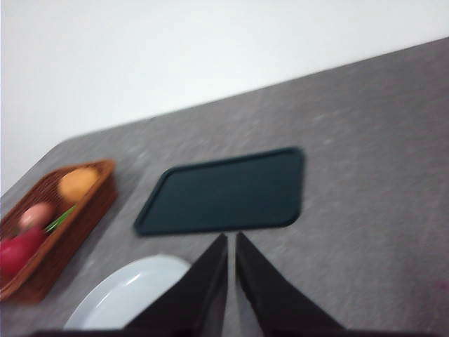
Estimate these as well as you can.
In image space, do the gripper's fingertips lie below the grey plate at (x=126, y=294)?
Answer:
No.
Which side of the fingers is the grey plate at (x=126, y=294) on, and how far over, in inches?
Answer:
5.2 inches left.
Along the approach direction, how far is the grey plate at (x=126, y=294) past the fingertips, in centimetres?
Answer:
21.2 centimetres.
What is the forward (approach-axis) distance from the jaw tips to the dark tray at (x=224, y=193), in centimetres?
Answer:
33.4 centimetres.
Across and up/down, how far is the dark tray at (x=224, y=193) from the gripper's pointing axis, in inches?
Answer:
0.3 inches left, then 5.5 inches down.
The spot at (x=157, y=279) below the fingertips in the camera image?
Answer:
Yes.
